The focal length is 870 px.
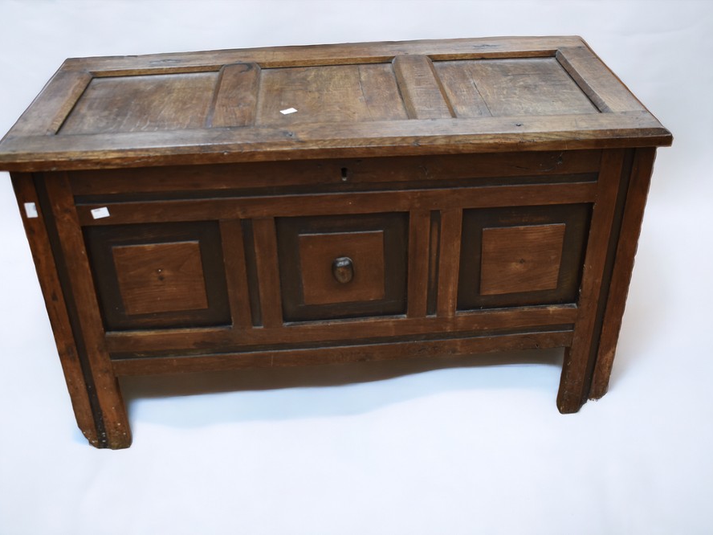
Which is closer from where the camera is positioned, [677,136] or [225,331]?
[225,331]

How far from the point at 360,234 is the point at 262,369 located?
697mm

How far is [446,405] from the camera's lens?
8.10ft

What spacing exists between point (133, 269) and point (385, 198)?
0.64 metres

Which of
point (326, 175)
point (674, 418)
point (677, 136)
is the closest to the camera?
point (326, 175)

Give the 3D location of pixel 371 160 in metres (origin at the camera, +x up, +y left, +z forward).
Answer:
(0.25, -0.03, 2.04)

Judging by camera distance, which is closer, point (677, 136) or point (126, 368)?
point (126, 368)

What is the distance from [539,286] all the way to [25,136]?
1325 millimetres

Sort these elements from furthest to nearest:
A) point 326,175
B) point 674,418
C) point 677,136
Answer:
point 677,136 → point 674,418 → point 326,175

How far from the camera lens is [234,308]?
221 cm

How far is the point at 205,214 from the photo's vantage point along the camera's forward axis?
208cm

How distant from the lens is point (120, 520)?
2162 millimetres

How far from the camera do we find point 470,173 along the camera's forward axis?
81.9 inches

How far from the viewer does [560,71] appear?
2.43 metres

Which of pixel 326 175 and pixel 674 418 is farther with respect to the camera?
pixel 674 418

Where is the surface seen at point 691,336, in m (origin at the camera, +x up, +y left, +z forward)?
(-0.22, -1.05, 2.73)

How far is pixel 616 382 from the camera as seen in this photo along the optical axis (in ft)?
8.34

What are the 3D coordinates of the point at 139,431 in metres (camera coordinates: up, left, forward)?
(-0.46, 0.60, 2.42)

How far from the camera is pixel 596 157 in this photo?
208 cm

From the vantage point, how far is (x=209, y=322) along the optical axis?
225 centimetres

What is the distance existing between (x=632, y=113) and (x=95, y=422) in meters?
1.60

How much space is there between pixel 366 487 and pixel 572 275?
765mm

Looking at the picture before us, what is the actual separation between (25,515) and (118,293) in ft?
1.97
